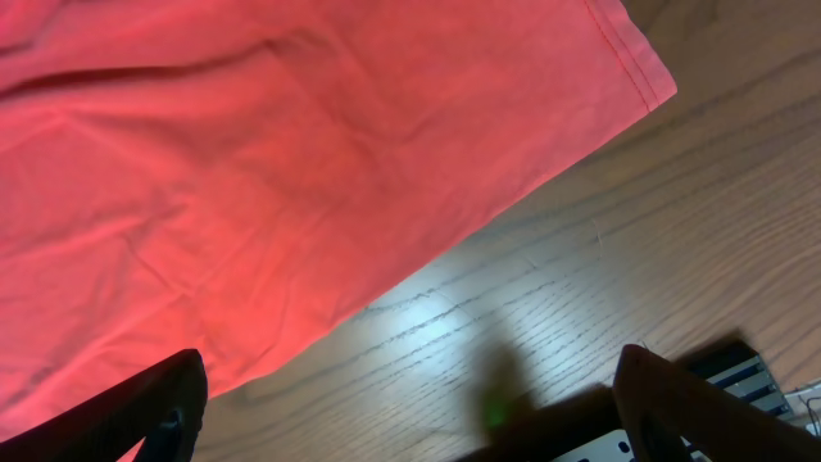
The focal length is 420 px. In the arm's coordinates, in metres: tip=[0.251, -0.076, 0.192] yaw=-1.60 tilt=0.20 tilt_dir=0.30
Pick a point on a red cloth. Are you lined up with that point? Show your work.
Red cloth: pixel (261, 146)
Spot straight below the gripper: (427, 209)
Error right in the picture ≈ -0.117 m
Error up in the picture ≈ 0.043 m
Picture right, in the arm's axes = (cos(yaw), sin(yaw)) = (cos(-1.60), sin(-1.60)) = (-0.029, -1.000)
Picture up, in the arm's axes = (-sin(yaw), cos(yaw)) = (1.000, -0.029)
Move = error right × picture right + error up × picture up = -0.117 × (-0.029, -1.000) + 0.043 × (1.000, -0.029) = (0.046, 0.116) m
Goal = tip + move = (0.251, -0.076) + (0.046, 0.116) = (0.297, 0.040) m
Length of the move = √(0.046² + 0.116²) = 0.125 m
Lined up (within 0.02 m)? 0.125 ≥ 0.02, so no
